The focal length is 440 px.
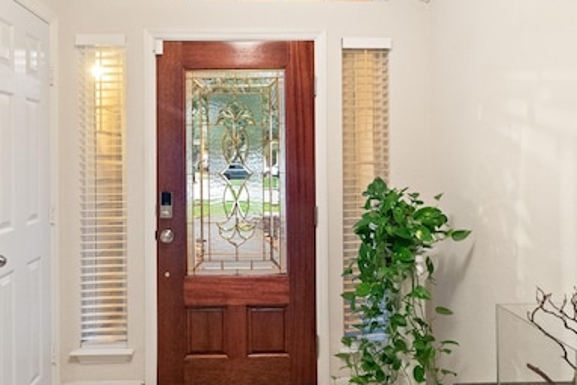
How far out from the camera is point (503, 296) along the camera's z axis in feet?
6.55

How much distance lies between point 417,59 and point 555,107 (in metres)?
1.15

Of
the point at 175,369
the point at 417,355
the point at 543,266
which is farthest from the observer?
the point at 175,369

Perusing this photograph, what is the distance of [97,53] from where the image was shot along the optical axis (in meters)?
2.46

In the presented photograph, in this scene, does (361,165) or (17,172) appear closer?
(17,172)

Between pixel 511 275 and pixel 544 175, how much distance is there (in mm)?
466

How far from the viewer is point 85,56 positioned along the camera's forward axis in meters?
2.45

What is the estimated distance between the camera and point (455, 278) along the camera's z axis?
7.91 ft

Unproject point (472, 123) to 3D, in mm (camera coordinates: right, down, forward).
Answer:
(895, -350, 2232)

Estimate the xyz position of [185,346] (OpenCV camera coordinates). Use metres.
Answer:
(-0.61, 0.89, 2.64)

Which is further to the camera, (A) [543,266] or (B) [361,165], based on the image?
(B) [361,165]

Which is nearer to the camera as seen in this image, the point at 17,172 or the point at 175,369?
the point at 17,172

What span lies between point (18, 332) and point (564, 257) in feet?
7.50

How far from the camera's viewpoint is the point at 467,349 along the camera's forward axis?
2.32 m

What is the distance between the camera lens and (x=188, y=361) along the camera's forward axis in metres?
2.64

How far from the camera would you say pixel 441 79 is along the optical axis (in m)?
2.52

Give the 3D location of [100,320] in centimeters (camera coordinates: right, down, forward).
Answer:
(-110, 74, 257)

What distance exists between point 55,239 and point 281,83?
5.12 feet

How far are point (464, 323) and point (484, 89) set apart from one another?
1.15m

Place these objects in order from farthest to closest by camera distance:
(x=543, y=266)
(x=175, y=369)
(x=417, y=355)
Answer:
(x=175, y=369) > (x=417, y=355) > (x=543, y=266)

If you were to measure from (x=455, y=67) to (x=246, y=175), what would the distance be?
1286 millimetres

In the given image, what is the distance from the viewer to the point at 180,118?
2522 millimetres

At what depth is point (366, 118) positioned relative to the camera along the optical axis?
268cm
